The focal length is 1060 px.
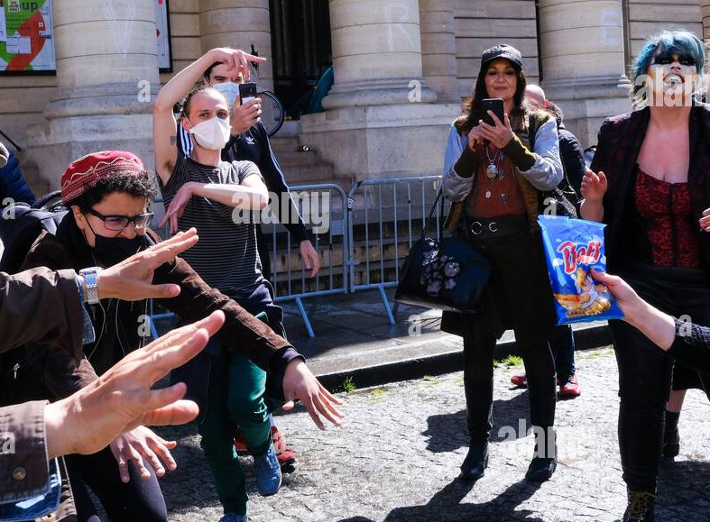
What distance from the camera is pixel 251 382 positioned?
184 inches

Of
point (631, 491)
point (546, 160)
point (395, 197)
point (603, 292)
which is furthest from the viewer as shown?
point (395, 197)

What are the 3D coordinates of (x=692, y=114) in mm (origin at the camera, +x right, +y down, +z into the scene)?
(1457, -634, 4721)

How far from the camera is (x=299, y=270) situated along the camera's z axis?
401 inches

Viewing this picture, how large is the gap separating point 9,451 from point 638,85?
148 inches

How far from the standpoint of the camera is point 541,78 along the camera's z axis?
20.5 metres

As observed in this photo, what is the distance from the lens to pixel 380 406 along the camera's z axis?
6994mm

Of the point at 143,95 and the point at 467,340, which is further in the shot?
the point at 143,95

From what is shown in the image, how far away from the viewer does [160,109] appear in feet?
17.8

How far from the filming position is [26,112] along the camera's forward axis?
14.6 meters

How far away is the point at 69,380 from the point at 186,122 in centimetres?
249

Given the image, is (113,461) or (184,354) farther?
(113,461)

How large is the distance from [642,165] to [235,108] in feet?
8.04

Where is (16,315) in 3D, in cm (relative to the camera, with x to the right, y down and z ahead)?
(-86, 14, 266)

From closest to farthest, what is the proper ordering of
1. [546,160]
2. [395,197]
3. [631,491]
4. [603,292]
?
[603,292], [631,491], [546,160], [395,197]

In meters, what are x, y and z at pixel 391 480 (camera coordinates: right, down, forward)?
(0.18, 1.11, 5.42)

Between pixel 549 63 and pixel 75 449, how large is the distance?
1609 cm

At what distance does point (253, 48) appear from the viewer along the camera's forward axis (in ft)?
52.3

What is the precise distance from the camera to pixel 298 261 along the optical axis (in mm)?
10776

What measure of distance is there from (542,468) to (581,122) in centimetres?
1160

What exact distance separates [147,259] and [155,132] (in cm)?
270

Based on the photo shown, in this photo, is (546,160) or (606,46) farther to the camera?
(606,46)

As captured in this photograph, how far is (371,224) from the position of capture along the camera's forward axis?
10.8m
